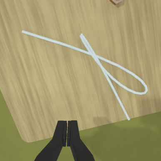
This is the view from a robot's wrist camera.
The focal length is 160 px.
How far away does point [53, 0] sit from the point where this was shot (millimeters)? 210 mm
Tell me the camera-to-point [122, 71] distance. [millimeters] 241 mm
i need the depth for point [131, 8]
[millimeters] 215 mm
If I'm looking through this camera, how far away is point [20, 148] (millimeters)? 276 mm
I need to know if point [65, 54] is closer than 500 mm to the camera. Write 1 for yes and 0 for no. 1
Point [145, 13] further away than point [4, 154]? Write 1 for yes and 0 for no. 0
